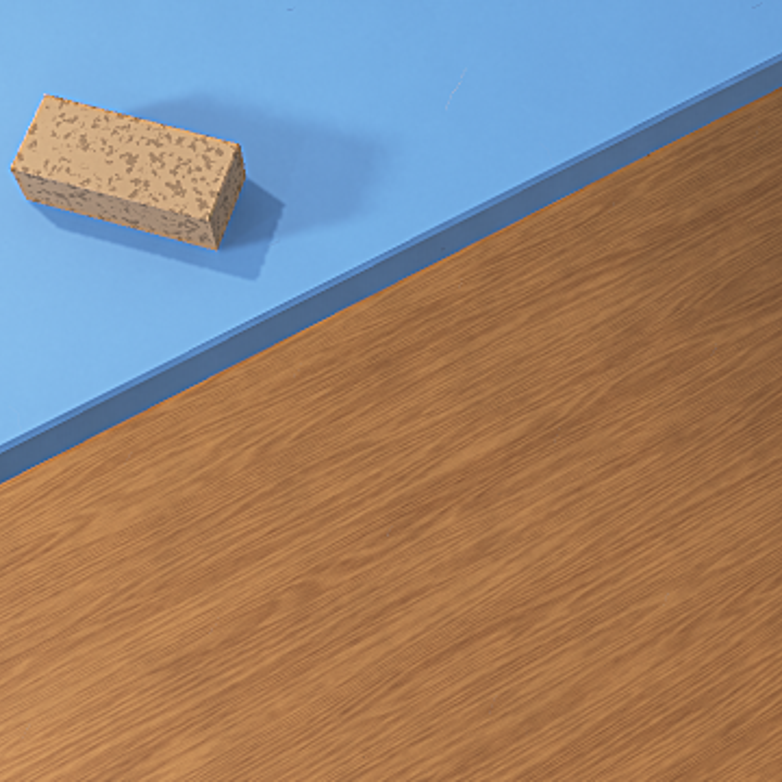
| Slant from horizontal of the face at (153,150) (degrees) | 0° |
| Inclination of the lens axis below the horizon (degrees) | 69° |
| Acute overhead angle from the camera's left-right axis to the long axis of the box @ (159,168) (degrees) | 16° |
